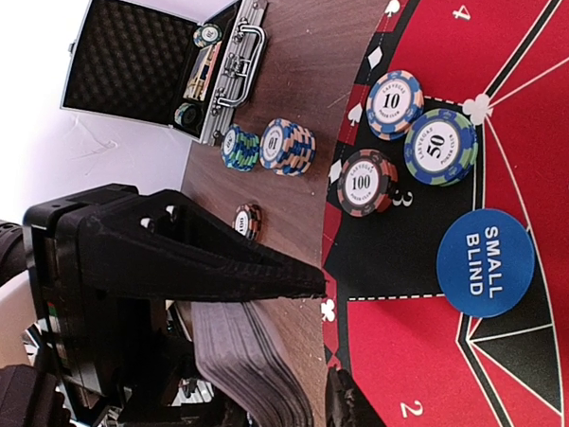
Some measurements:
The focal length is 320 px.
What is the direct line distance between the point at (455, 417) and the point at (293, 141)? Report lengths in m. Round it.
around 0.20 m
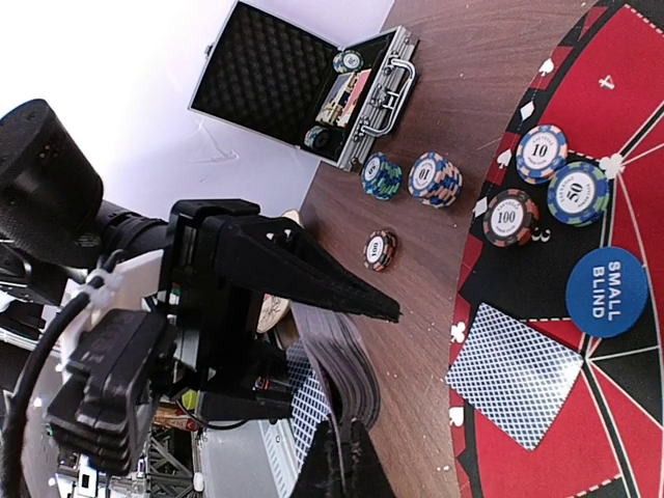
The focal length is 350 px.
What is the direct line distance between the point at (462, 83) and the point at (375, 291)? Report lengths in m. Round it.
around 0.26 m
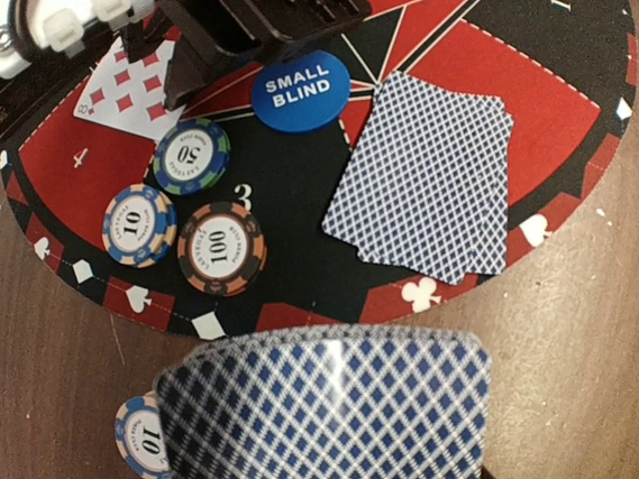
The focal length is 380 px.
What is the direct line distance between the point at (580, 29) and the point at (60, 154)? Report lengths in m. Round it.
around 0.32 m
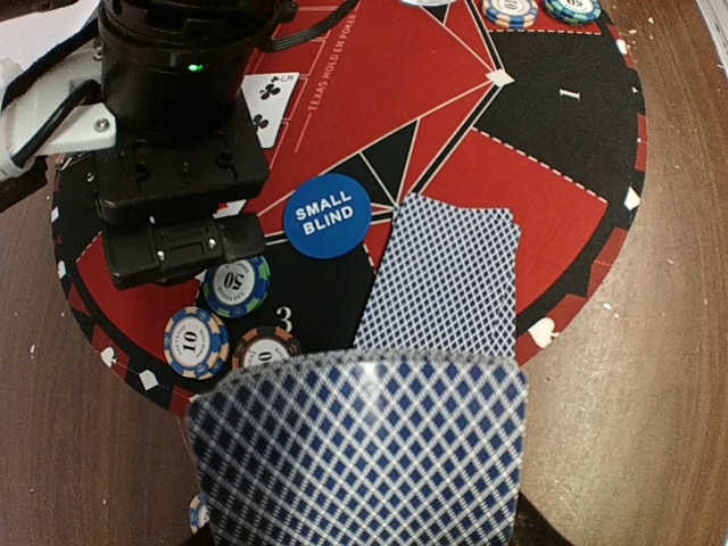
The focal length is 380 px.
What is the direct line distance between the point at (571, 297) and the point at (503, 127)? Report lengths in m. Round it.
around 0.10 m
